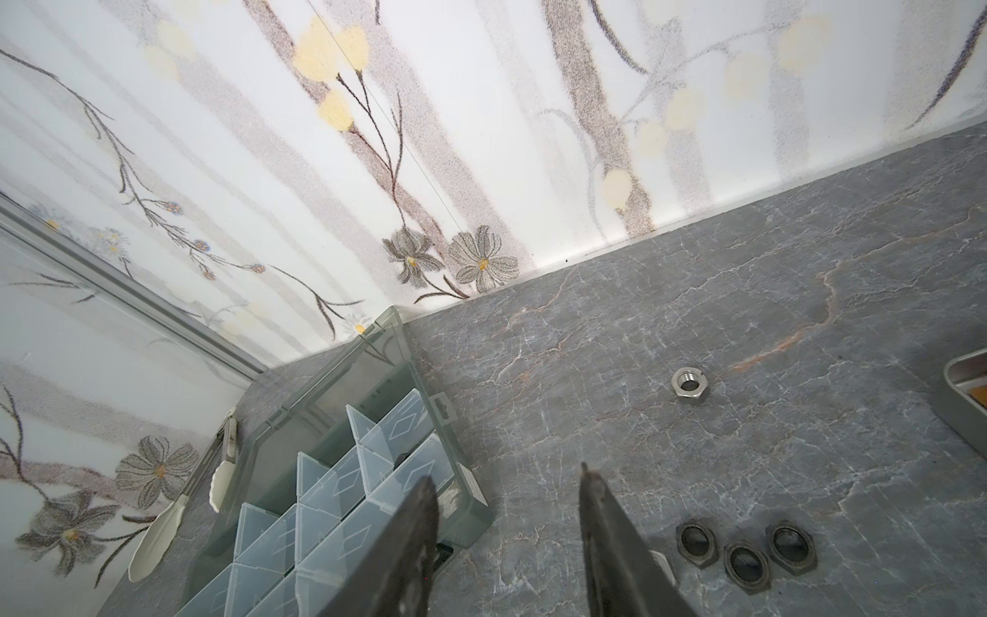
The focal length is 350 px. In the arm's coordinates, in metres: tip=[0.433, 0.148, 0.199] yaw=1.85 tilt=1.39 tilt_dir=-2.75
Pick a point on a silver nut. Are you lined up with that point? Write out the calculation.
Silver nut: at (690, 384)
Where the gripper would land if lowered vertically: below the image
Gap right in the image: about 0.063 m
Gap up in the image: about 0.130 m
Image right, in the arm's axes = (cos(yaw), sin(yaw)) = (cos(1.85), sin(1.85)) = (-0.276, 0.961)
Image up, in the arm's axes = (-sin(yaw), cos(yaw)) = (-0.961, -0.276)
Move = gap right * image right + gap up * image up = 0.063 * (-0.276, 0.961) + 0.130 * (-0.961, -0.276) = (-0.142, 0.025) m
New position = tip + move = (0.433, 0.148) + (-0.142, 0.025) = (0.291, 0.173) m
Length of the move = sqrt((-0.142)^2 + 0.025^2) = 0.144 m
Lined up (within 0.02 m)? 0.144 >= 0.02, so no
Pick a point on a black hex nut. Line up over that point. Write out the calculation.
Black hex nut: at (789, 541)
Where the gripper would land if lowered vertically: below the image
Gap right in the image: about 0.074 m
Gap up in the image: about 0.026 m
Image right, in the arm's axes = (cos(yaw), sin(yaw)) = (cos(1.85), sin(1.85)) = (-0.276, 0.961)
Image up, in the arm's axes = (-sin(yaw), cos(yaw)) = (-0.961, -0.276)
Move = gap right * image right + gap up * image up = 0.074 * (-0.276, 0.961) + 0.026 * (-0.961, -0.276) = (-0.045, 0.064) m
New position = tip + move = (0.433, 0.148) + (-0.045, 0.064) = (0.388, 0.212) m
Length of the move = sqrt((-0.045)^2 + 0.064^2) = 0.078 m
Lined up already (within 0.02 m)? 0.078 >= 0.02, so no
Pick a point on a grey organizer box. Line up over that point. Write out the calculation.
Grey organizer box: at (299, 545)
Where the gripper would land if lowered vertically: below the image
Gap right in the image: about -0.276 m
Gap up in the image: about 0.065 m
Image right, in the arm's axes = (cos(yaw), sin(yaw)) = (cos(1.85), sin(1.85)) = (-0.276, 0.961)
Image up, in the arm's axes = (-sin(yaw), cos(yaw)) = (-0.961, -0.276)
Move = gap right * image right + gap up * image up = -0.276 * (-0.276, 0.961) + 0.065 * (-0.961, -0.276) = (0.014, -0.283) m
New position = tip + move = (0.433, 0.148) + (0.014, -0.283) = (0.447, -0.135) m
Length of the move = sqrt(0.014^2 + (-0.283)^2) = 0.283 m
Lined up already (within 0.02 m)? 0.283 >= 0.02, so no
